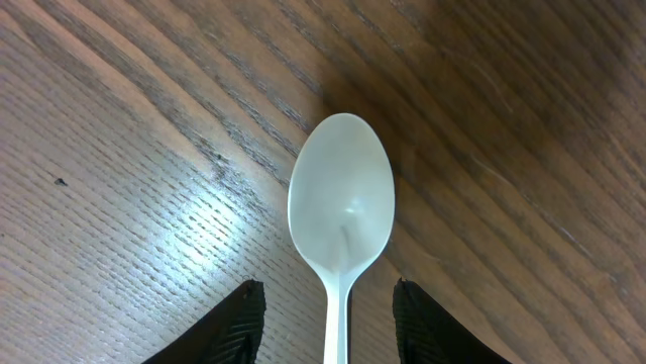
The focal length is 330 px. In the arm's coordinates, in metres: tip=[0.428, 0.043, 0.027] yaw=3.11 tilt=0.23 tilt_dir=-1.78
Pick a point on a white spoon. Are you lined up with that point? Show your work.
White spoon: pixel (342, 206)
Spot straight below the gripper: (319, 259)
Error right in the picture ≈ 0.008 m
Error up in the picture ≈ 0.019 m
Picture right, in the arm's axes = (cos(yaw), sin(yaw)) = (cos(3.11), sin(3.11)) = (-1.000, 0.032)
Picture up, in the arm's axes = (-sin(yaw), cos(yaw)) = (-0.032, -1.000)
Move = error right * picture right + error up * picture up = 0.008 * (-1.000, 0.032) + 0.019 * (-0.032, -1.000) = (-0.009, -0.019) m
New position = tip + move = (0.428, 0.043) + (-0.009, -0.019) = (0.419, 0.024) m
Length of the move = sqrt((-0.009)^2 + (-0.019)^2) = 0.021 m
Lined up (within 0.02 m)? 0.021 >= 0.02, so no
